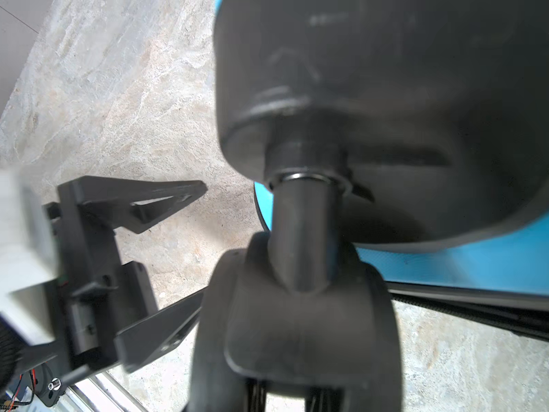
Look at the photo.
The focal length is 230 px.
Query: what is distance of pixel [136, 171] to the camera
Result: About 341 millimeters
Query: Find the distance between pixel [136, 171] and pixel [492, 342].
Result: About 464 millimeters
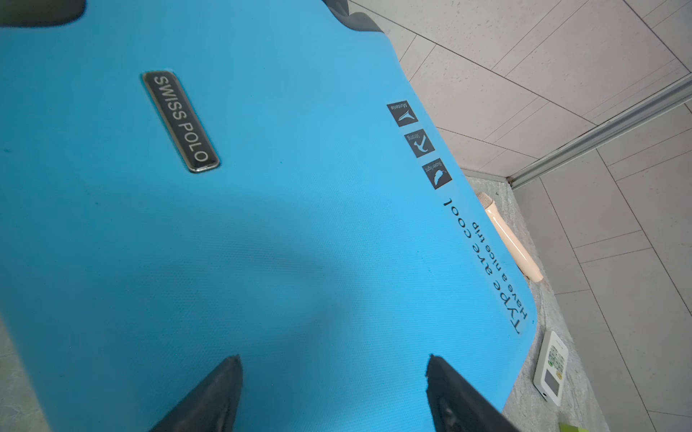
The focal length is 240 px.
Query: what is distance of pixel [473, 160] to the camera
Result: About 624 millimeters
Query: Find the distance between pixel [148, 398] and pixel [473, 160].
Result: About 717 millimeters
